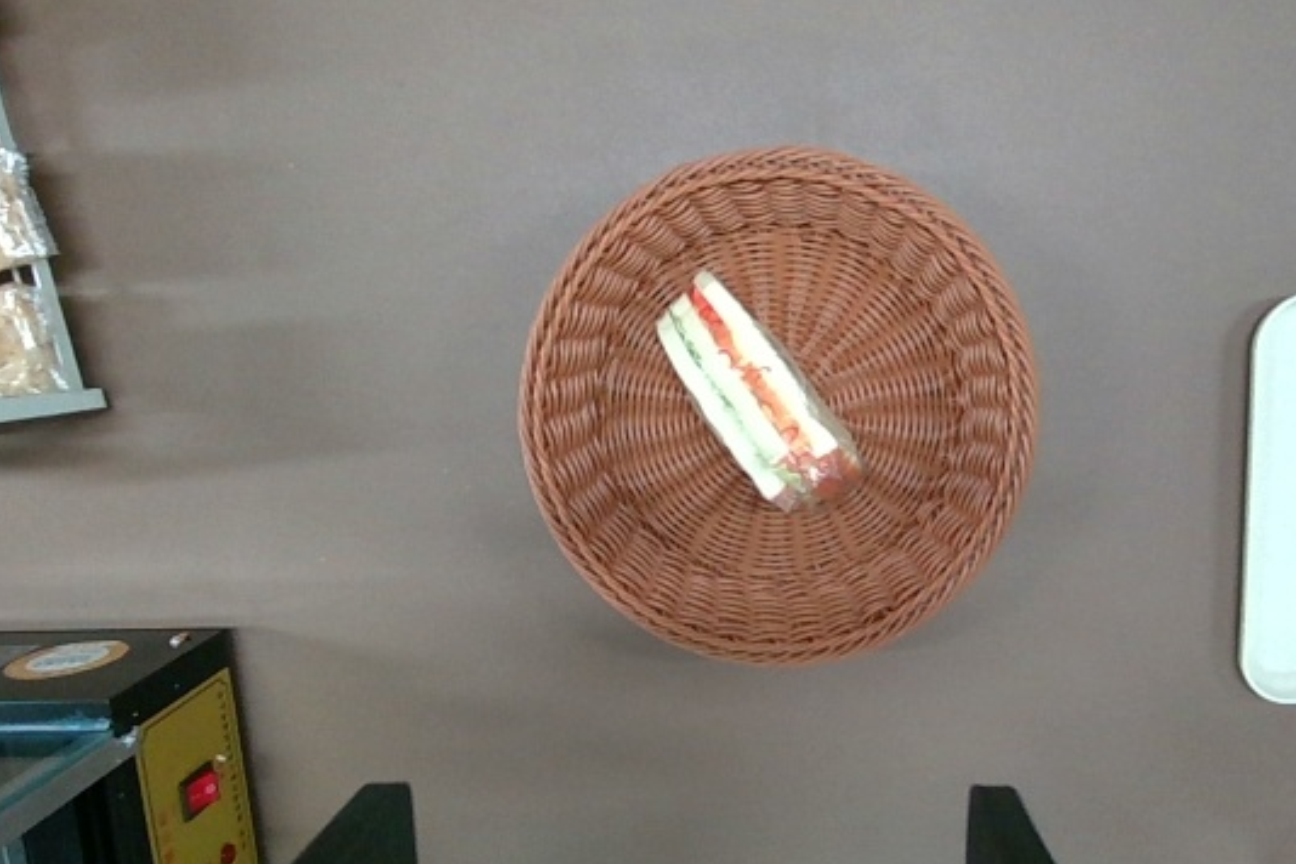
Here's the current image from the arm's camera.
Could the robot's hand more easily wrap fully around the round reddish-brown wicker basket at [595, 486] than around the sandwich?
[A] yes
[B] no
B
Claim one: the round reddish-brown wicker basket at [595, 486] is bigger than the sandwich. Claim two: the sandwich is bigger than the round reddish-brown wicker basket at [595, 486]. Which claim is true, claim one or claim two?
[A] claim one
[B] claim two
A
